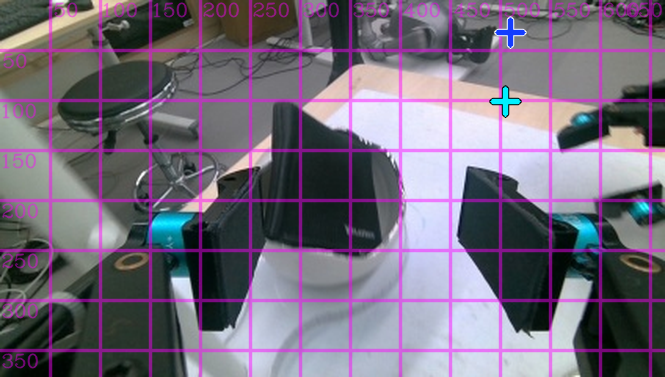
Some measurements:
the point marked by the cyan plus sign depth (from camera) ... 50 centimetres
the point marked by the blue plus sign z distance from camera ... 204 centimetres
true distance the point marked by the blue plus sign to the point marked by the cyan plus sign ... 192 centimetres
